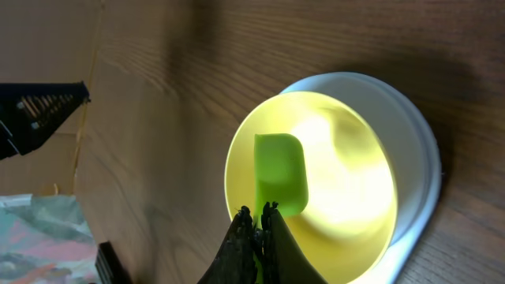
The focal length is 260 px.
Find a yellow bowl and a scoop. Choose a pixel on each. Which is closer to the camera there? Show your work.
Yellow bowl: pixel (342, 228), depth: about 17.6 cm
Scoop: pixel (279, 161), depth: about 11.4 cm
Comparison: 11.4 < 17.6
Closer: scoop
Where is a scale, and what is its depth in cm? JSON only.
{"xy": [384, 107], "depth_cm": 16.7}
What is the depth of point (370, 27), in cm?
21.1
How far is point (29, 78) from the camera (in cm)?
66.7
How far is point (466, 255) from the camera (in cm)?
16.3
